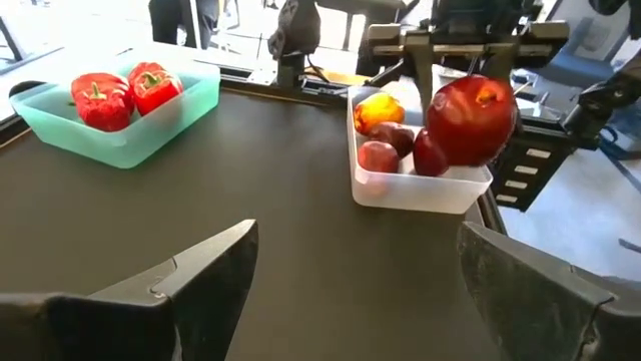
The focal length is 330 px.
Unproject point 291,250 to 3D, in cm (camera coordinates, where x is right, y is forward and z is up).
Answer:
(-3.7, 38.5, -7.8)

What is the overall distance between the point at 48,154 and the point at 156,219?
0.218m

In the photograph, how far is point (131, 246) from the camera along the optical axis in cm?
36.2

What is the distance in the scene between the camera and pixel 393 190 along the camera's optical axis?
16.70 inches

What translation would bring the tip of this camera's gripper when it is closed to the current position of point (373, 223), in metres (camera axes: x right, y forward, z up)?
(0.056, 0.324, -0.033)

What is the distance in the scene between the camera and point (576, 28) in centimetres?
249.3

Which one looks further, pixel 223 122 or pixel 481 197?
pixel 223 122

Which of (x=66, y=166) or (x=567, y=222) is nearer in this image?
(x=66, y=166)

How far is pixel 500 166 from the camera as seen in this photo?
2.203 feet

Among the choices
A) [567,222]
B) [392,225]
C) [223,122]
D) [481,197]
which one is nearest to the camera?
[392,225]

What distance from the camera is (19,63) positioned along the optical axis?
7.545 feet

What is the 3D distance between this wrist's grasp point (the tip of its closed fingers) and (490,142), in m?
0.238

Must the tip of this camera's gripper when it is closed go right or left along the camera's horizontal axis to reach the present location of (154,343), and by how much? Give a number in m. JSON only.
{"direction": "left", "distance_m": 0.042}

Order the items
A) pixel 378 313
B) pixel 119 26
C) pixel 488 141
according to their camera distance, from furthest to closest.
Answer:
pixel 119 26 → pixel 378 313 → pixel 488 141

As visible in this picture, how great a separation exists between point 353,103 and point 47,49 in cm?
308.3

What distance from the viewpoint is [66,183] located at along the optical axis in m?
0.422

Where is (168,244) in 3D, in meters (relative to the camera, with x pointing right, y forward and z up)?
(-0.177, 0.370, -0.069)

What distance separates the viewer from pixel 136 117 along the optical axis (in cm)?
50.7

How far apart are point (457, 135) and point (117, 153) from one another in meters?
0.424

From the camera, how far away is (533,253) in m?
0.080

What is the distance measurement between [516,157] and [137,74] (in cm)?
71.7

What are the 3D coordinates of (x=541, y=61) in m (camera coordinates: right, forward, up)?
(0.205, 0.302, 0.115)

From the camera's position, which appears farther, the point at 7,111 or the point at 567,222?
the point at 567,222

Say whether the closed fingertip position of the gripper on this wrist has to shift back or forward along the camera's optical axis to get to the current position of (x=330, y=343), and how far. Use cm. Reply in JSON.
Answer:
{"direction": "forward", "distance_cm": 19.7}

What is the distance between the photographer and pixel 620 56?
2469mm

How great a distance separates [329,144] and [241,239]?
1.547 ft

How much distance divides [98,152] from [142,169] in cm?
6.1
